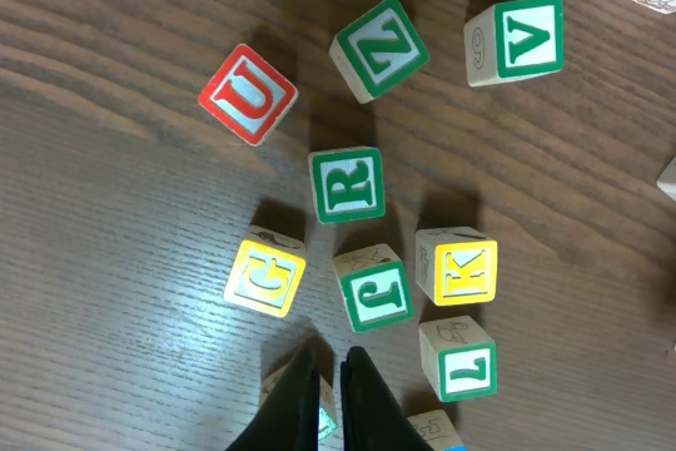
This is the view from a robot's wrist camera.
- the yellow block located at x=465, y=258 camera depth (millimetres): 187
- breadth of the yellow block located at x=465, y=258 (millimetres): 29
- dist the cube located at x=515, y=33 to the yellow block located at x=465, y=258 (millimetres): 98
